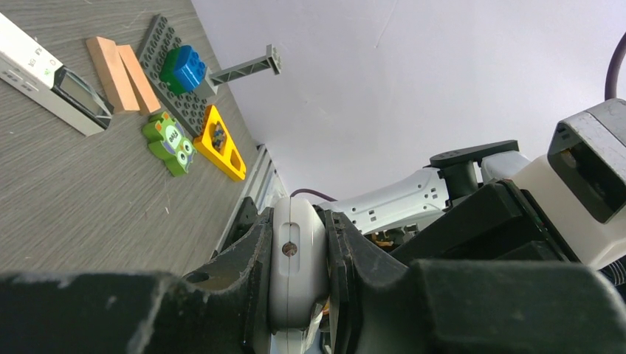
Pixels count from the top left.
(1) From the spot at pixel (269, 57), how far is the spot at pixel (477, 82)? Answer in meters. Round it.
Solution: 0.47 m.
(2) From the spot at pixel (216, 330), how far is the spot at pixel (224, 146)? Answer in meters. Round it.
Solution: 0.49 m.
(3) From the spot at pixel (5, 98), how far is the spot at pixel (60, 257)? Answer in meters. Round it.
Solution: 0.12 m.
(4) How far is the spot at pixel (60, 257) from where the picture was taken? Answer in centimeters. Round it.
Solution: 24 cm.
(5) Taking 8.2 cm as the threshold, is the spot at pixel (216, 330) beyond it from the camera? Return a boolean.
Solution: False
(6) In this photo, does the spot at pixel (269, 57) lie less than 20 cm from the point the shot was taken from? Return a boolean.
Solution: False
